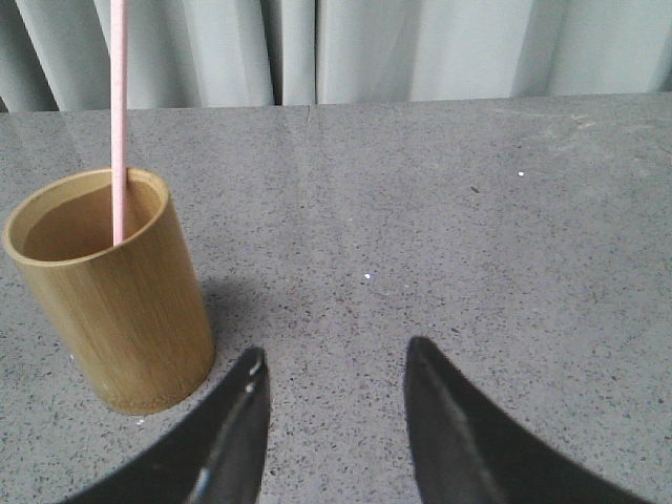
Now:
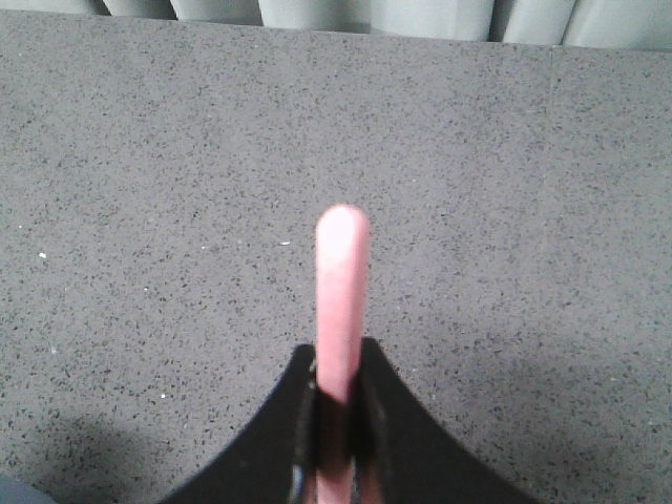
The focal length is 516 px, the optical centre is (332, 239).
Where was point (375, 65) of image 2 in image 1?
[199, 118]
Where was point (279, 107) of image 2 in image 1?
[133, 142]
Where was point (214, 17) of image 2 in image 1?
[85, 105]
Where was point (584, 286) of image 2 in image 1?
[322, 196]
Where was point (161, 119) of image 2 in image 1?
[45, 156]
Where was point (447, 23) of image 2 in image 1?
[244, 93]
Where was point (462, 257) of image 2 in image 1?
[251, 194]
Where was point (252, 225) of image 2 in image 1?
hidden
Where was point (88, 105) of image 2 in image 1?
out of view
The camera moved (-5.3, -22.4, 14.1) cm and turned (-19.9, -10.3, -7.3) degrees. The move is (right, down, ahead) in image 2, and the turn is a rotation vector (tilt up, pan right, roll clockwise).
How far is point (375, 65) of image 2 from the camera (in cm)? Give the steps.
Same point in image 1: (199, 118)
Lens distortion: small
Without the rotation = (199, 118) rotated by (19.9, 10.3, 7.3) degrees = (313, -103)
Disparity in y = -103 - 65 = -168 px
Pixels from centre = -103 - 239 = -342 px
Depth = (focal length × move down - pixels from centre × move ahead) / disparity = (516 × (-22.4) - (-342) × 14.1) / (-168) = (-11558.4 - (-4822.2)) / (-168) = -6736.2 / (-168) = 40.1 cm
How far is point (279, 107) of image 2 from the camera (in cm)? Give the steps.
Same point in image 1: (133, 142)
Lens distortion: small
Without the rotation = (133, 142) rotated by (19.9, 10.3, 7.3) degrees = (241, -76)
Disparity in y = -76 - 107 = -183 px
Pixels from centre = -76 - 239 = -315 px
Depth = (focal length × move down - pixels from centre × move ahead) / disparity = (516 × (-22.4) - (-315) × 14.1) / (-183) = (-11558.4 - (-4441.5)) / (-183) = -7116.9 / (-183) = 38.9 cm
